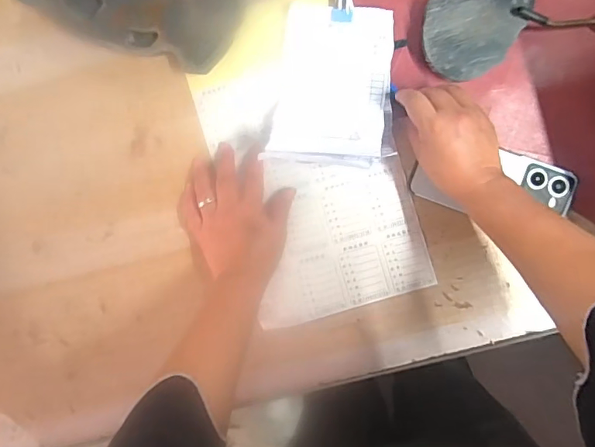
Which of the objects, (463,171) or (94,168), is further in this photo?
(94,168)

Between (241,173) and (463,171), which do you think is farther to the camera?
(241,173)

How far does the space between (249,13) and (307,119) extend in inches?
5.23

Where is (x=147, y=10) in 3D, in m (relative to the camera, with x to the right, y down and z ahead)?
(-0.162, -0.230, 0.485)

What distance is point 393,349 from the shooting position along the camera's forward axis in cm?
54.5

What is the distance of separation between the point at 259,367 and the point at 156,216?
0.205 m

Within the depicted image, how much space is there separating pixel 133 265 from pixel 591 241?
1.513 feet

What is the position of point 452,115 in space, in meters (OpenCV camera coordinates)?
(0.144, -0.102, 0.426)

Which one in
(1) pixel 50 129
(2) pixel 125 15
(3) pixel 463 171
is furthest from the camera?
(1) pixel 50 129

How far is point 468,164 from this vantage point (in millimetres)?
429

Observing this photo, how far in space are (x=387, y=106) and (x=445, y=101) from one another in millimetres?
68

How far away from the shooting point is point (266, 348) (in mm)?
547

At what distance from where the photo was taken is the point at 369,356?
1.798ft

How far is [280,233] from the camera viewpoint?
0.498 metres

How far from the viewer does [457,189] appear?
43.2 cm

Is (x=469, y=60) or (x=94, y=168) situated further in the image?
(x=94, y=168)

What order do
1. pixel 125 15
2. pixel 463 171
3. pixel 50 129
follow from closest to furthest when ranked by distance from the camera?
1. pixel 463 171
2. pixel 125 15
3. pixel 50 129

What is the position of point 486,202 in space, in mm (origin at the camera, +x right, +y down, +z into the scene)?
(168, -20, 415)

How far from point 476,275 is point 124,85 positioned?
446mm

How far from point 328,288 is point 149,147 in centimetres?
25.8

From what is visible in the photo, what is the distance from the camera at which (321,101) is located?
0.499 meters

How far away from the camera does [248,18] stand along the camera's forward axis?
488 millimetres

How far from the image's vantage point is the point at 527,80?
0.492 m
